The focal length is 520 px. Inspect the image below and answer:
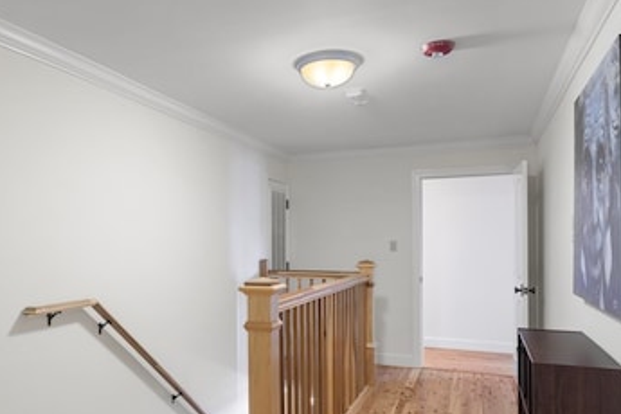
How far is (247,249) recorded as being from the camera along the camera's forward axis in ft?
16.2

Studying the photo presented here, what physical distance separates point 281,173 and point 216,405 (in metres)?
2.62

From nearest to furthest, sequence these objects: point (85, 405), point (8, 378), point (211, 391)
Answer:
point (8, 378) < point (85, 405) < point (211, 391)

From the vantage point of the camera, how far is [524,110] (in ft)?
14.0

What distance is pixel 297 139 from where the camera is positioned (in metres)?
5.14

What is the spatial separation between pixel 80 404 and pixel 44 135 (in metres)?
1.45

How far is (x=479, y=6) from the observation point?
7.87 ft

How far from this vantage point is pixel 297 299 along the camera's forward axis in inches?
115

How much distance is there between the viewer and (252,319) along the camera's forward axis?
2370mm

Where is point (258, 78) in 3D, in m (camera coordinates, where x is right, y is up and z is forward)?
(-0.34, 0.78, 3.21)

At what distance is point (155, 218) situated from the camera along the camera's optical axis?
3.46 metres

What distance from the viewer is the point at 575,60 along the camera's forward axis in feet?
9.46

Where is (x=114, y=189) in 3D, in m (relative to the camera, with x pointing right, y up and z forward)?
(-1.20, 0.10, 3.04)

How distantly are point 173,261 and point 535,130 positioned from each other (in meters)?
3.33

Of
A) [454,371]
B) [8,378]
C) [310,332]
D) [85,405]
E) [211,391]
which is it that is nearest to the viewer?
[8,378]

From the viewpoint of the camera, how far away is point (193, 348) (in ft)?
12.8

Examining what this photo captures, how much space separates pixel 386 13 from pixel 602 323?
1604 millimetres

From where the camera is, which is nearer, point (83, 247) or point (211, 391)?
point (83, 247)

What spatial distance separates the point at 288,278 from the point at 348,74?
2.69 metres

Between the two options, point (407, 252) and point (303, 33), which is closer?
point (303, 33)

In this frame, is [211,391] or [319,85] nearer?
[319,85]

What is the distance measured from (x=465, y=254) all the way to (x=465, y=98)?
3332 millimetres

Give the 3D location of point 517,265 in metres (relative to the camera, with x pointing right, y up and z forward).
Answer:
(1.62, -0.48, 4.45)
